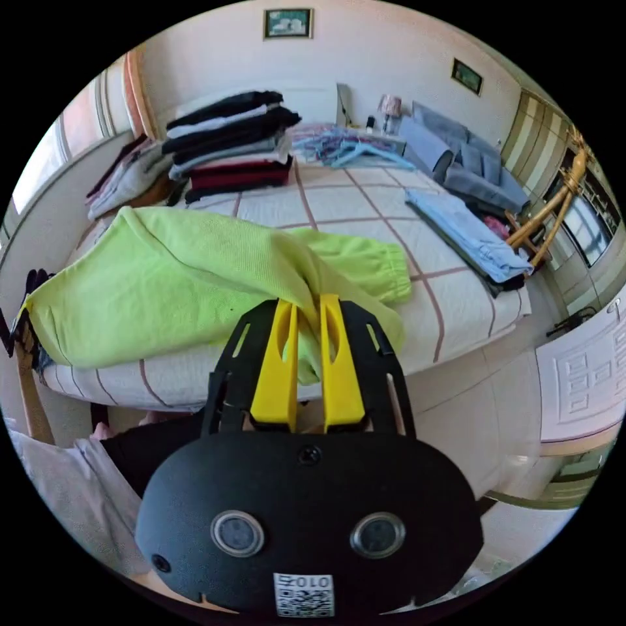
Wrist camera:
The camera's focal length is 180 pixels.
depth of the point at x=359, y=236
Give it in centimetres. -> 32.0 cm
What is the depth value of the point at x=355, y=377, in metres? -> 0.072 m
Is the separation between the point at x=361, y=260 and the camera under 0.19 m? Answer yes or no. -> No
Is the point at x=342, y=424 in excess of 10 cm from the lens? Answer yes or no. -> No
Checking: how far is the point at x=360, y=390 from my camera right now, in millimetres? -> 68 mm
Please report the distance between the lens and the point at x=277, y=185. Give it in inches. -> 15.8 in
